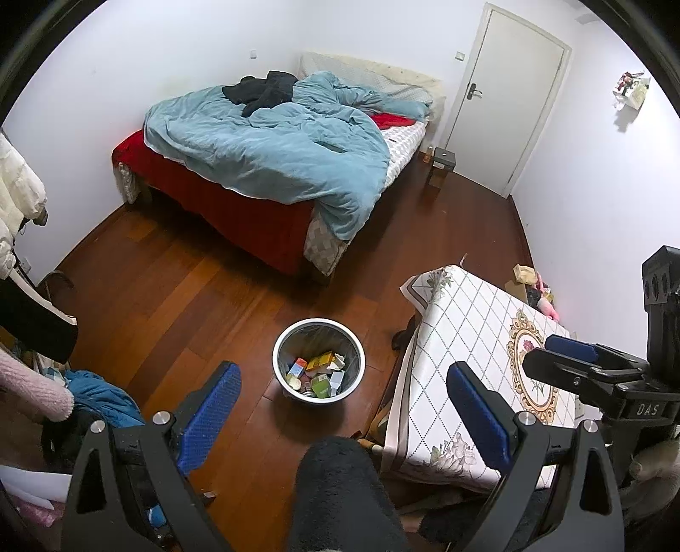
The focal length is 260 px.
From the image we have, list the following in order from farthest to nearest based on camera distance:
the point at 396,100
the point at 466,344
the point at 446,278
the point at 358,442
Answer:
the point at 396,100 → the point at 446,278 → the point at 466,344 → the point at 358,442

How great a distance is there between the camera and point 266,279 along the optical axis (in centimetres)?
115.7

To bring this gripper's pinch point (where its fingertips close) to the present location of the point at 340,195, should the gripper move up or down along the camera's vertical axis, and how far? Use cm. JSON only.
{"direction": "up", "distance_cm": 31.7}

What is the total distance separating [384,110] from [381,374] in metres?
1.979

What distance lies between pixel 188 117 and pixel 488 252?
2.132m

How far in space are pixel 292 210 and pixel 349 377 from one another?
58.2 cm

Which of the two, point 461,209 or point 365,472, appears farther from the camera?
point 461,209

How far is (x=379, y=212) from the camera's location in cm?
164.4

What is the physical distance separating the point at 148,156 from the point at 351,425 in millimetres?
1626

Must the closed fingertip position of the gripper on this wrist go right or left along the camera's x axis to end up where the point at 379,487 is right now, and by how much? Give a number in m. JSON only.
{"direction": "right", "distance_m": 0.065}

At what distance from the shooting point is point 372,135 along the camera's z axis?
1136 millimetres

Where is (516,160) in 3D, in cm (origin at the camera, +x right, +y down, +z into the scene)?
(183.2, -134.8, 205.9)

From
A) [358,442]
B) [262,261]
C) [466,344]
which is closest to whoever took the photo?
[358,442]

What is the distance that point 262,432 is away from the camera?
2.482ft

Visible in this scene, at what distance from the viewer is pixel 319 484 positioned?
357 millimetres

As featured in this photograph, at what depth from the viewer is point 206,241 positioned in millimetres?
1234

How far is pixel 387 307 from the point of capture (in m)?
1.177

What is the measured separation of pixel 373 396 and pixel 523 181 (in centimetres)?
257.7

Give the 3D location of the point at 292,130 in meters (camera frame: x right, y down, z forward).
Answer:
(-0.216, -0.665, 0.943)

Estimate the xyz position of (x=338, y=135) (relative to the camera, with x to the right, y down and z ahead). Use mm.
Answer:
(-24, -715, 1067)

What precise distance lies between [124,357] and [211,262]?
0.622 m

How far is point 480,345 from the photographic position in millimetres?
586

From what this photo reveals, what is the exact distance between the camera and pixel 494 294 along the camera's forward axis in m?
0.712

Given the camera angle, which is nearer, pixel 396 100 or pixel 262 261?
pixel 262 261

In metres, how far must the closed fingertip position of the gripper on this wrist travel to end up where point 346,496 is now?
0.358

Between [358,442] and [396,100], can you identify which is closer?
[358,442]

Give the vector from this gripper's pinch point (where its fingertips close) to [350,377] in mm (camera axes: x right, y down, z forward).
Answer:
(22, 230, 607)
